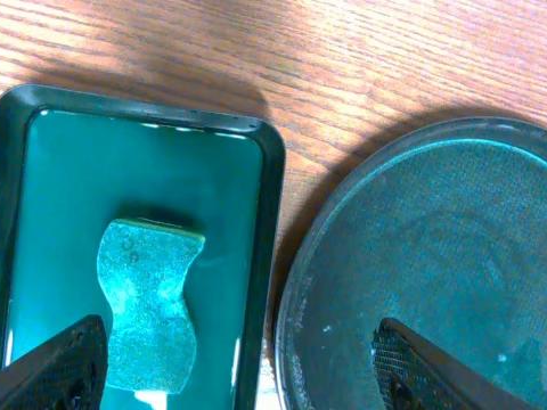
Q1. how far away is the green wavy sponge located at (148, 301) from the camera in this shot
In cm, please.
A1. 24.6

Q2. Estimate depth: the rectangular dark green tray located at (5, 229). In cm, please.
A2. 23.4

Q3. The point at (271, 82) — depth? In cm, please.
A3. 29.3

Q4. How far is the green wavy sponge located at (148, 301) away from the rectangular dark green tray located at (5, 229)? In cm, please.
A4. 10.9

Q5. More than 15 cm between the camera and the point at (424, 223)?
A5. yes

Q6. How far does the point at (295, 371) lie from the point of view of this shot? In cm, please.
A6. 29.6

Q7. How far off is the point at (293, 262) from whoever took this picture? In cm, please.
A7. 29.3

